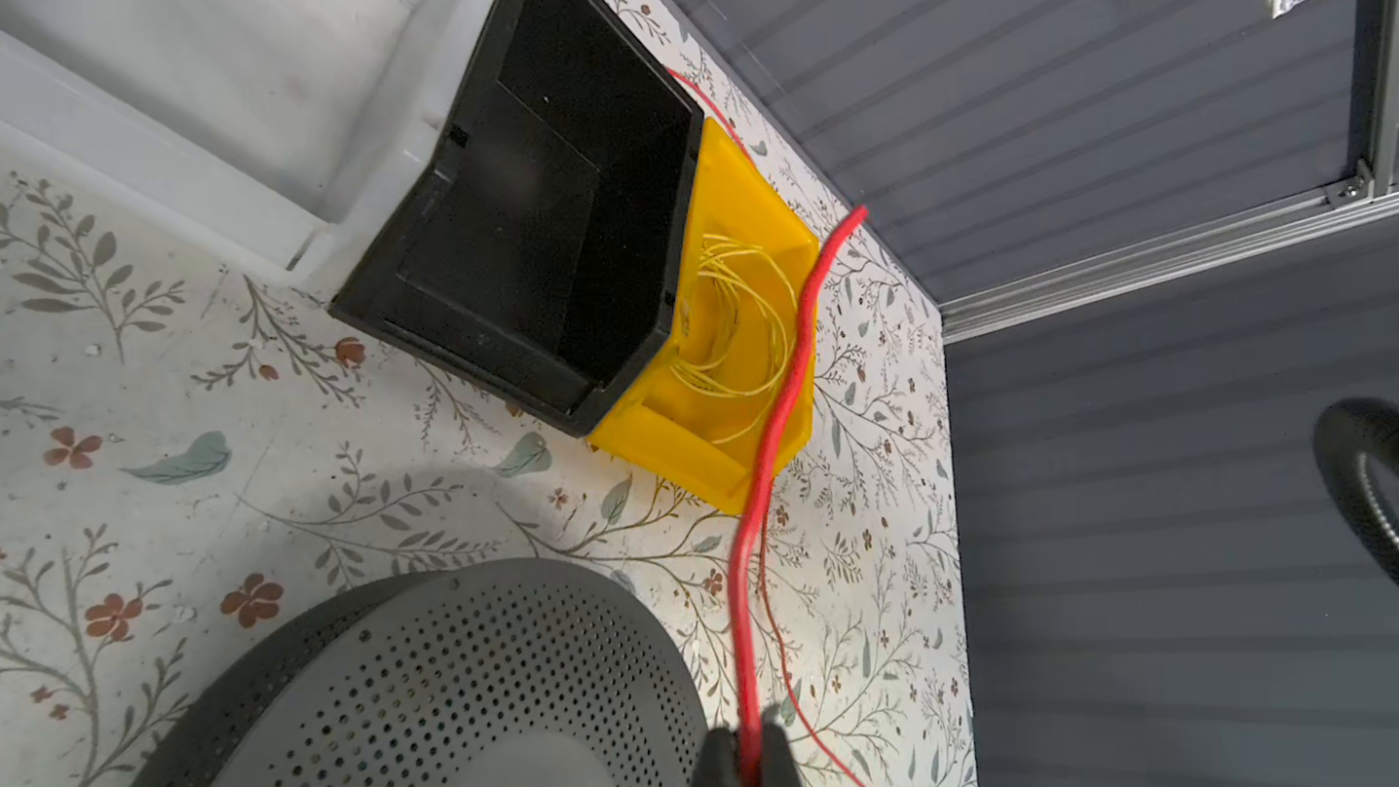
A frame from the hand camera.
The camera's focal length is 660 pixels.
Prompt: With the gripper camera view in mind, would the black bin located at (516, 273) be wider than 30 centimetres?
A: Yes B: No
Response: B

Prompt: The black bin located at (516, 273) remains still. In the picture, must the yellow bin located at (665, 423) travel down or up to get to it?
A: up B: down
Response: A

